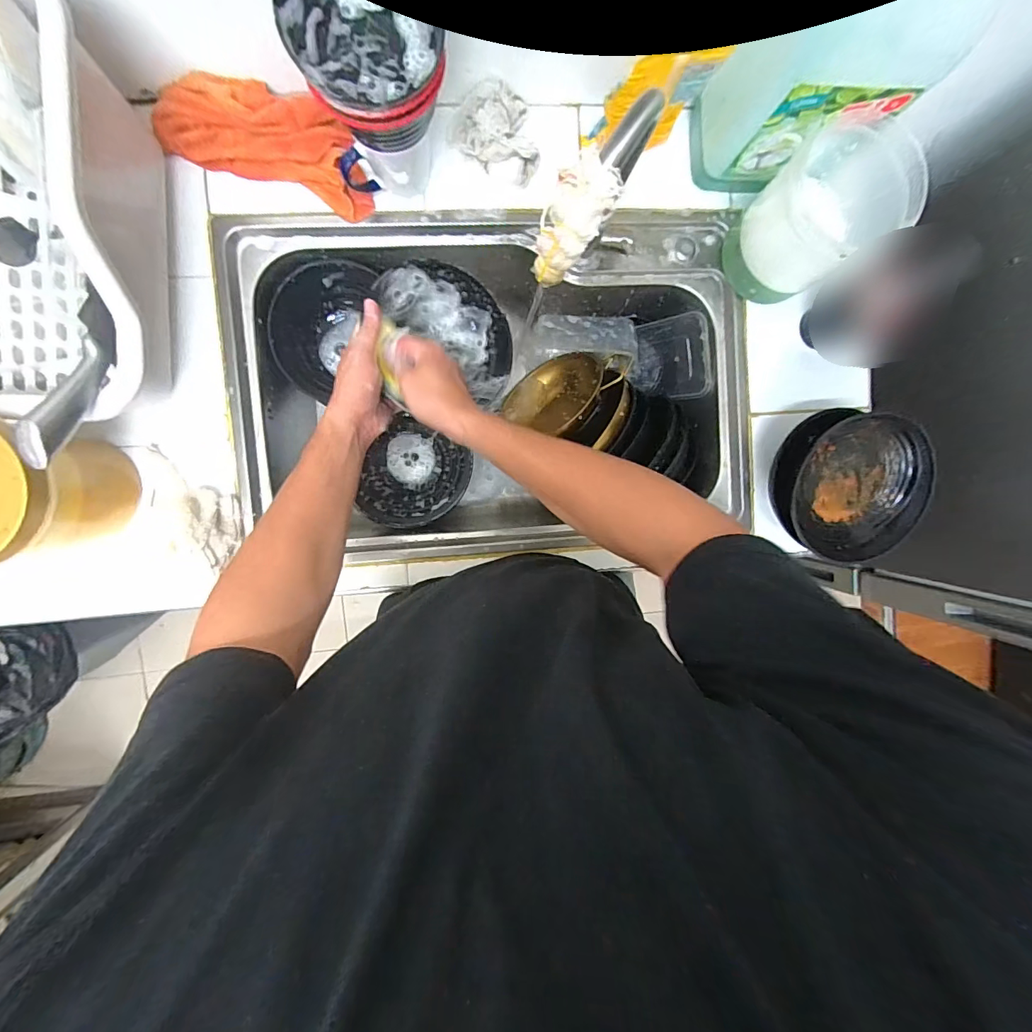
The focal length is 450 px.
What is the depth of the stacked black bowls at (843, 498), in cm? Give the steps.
Edge pixels: (770, 486), (933, 486)
Actual size ≈ 20.2 cm
Size in the image = 933 − 770 = 163 px
Distance from the camera = focal length × actual size / size in the image = 450 × 20.2 / 163 = 55.8 cm
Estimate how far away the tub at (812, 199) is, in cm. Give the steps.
Edge pixels: (721, 266), (919, 144)
Actual size ≈ 26.9 cm
Size in the image = √((919 − 721)² + (266 − 144)²) = 233 px
Distance from the camera = focal length × actual size / size in the image = 450 × 26.9 / 233 = 52.0 cm
